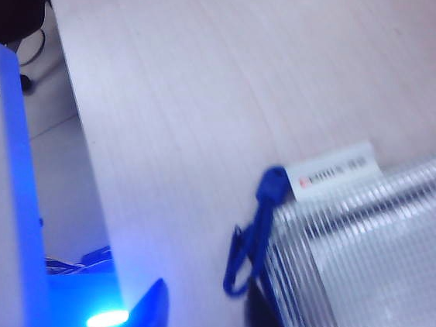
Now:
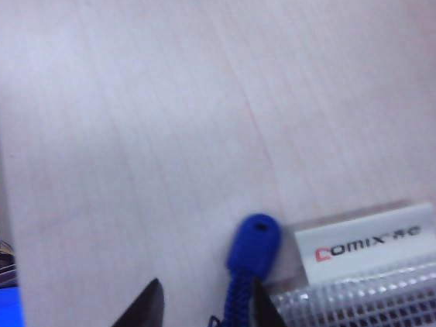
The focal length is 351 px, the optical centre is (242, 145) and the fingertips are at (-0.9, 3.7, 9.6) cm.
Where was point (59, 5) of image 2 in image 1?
[116, 35]
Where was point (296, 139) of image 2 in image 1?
[286, 112]
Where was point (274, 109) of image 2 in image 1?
[270, 94]
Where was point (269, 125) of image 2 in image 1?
[267, 105]
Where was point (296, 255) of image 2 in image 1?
[289, 185]
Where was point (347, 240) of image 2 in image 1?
[319, 170]
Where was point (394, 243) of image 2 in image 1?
[350, 170]
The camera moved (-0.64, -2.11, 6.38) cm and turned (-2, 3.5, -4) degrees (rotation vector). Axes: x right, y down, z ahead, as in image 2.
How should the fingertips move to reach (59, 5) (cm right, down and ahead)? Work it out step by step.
In image 1: (116, 35)
Lens distortion: small
Corrected for the turn = (116, 35) rotated by (2, -3.5, 4) degrees = (98, 9)
Shift in x = 98 - 59 = 39 px
Pixels from centre = 98 - 242 = -144 px
Depth = (focal length * move right - pixels from centre * move ahead) / shift = (351 * (-0.64) - (-144) * 6.38) / 39 = (-224.64 - (-918.72)) / 39 = 694.08 / 39 = 17.8 cm
Right of the camera = (x - centre x) * depth / focal length = (59 - 242) * 17.8 / 351 = -9.3 cm
Down from the camera = (y - centre y) * depth / focal length = (5 - 145) * 17.8 / 351 = -7.1 cm
From the fingertips = (right, down, depth) - fingertips = (-9.3, -7.1, 17.8) - (-0.9, 3.7, 9.6) = (-8.4, -10.8, 8.2) cm
Is that point where the fingertips would close? no
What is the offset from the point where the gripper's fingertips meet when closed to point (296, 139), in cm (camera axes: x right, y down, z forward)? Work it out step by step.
In image 1: (286, 112)
Lens distortion: small
Corrected for the turn = (286, 112) rotated by (2, -3.5, 4) degrees = (267, 102)
Shift in y = 102 - 139 = -37 px
Pixels from centre = 102 - 145 = -43 px
Depth = (focal length * move down - pixels from centre * move ahead) / shift = (351 * (-2.11) - (-43) * 6.38) / (-37) = (-740.61 - (-274.34)) / (-37) = -466.27 / (-37) = 12.6 cm
Right of the camera = (x - centre x) * depth / focal length = (296 - 242) * 12.6 / 351 = 1.9 cm
Down from the camera = (y - centre y) * depth / focal length = (139 - 145) * 12.6 / 351 = -0.2 cm
From the fingertips = (right, down, depth) - fingertips = (1.9, -0.2, 12.6) - (-0.9, 3.7, 9.6) = (2.8, -3.9, 3.0) cm
Is that point where the fingertips would close? no
